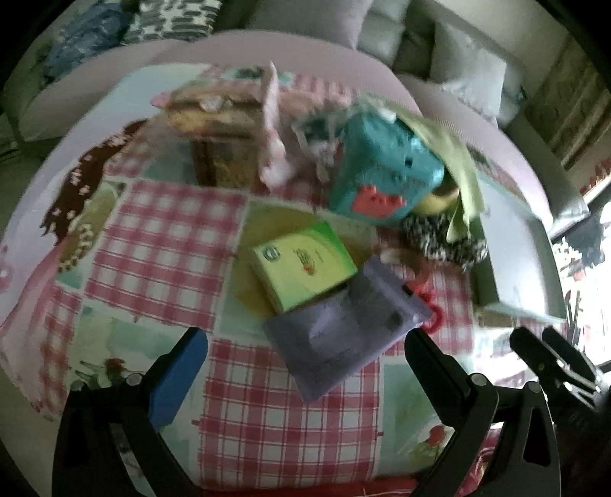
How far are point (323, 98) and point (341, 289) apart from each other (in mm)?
170

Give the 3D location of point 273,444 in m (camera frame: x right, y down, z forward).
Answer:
(-0.021, 0.118, 0.119)

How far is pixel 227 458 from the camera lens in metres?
0.11

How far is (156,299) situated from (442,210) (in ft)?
0.94

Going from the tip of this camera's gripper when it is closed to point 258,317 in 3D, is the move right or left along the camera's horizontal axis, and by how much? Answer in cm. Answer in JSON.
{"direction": "left", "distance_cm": 3.2}

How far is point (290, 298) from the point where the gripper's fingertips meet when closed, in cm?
2.4

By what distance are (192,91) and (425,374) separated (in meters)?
0.29

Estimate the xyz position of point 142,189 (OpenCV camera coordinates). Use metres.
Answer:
(-0.156, -0.072, 0.179)

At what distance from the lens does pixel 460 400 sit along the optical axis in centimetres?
5.5

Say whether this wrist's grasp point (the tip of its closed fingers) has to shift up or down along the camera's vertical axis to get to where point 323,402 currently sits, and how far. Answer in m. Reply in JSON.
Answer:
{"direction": "down", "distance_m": 0.060}

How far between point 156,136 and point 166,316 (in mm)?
215

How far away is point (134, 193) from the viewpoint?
175 millimetres

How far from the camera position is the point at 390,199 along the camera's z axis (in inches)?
7.00

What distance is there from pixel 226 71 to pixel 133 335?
435 millimetres

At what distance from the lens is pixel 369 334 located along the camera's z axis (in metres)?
0.14

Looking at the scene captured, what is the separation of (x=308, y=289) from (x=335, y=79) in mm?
472

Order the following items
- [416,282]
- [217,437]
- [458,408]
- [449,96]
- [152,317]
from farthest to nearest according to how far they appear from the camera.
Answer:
[449,96], [416,282], [152,317], [217,437], [458,408]

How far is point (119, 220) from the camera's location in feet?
0.53

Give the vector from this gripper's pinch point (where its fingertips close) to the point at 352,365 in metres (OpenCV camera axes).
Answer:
(0.030, 0.028, 0.003)

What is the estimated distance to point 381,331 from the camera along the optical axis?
0.14 meters

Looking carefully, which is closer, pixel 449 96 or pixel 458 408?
pixel 458 408

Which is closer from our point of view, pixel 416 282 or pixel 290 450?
pixel 290 450

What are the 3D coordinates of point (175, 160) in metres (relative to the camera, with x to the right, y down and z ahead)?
(-0.134, -0.108, 0.201)

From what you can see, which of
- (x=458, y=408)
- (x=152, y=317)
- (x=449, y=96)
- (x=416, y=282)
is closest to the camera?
(x=458, y=408)

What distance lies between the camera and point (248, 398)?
13.2cm

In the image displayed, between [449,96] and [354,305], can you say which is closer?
[354,305]

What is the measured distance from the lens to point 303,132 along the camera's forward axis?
17.2cm
